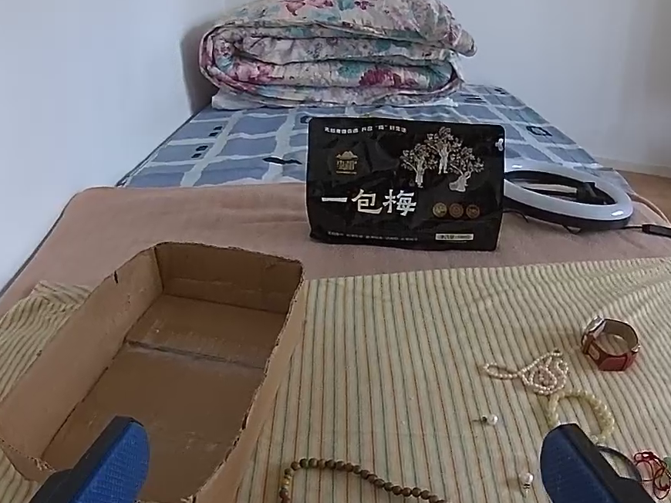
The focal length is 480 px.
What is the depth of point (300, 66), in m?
1.173
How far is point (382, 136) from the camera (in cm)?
53.7
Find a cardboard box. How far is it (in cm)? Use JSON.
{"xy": [186, 340], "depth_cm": 41.5}
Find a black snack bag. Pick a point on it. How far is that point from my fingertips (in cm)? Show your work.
Where the fingertips would meet: at (339, 414), depth ≈ 13.1 cm
Black snack bag: at (405, 183), depth ≈ 55.1 cm
Forward = object depth - fingertip depth = 55.1 - 13.1 = 42.0 cm
Right of the fingertips ≈ 7.6 cm
Down from the fingertips ≈ -16.0 cm
Total distance = sqrt(forward^2 + right^2 + down^2) = sqrt(42.0^2 + 7.6^2 + (-16.0)^2) = 45.6 cm
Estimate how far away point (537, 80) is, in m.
1.625
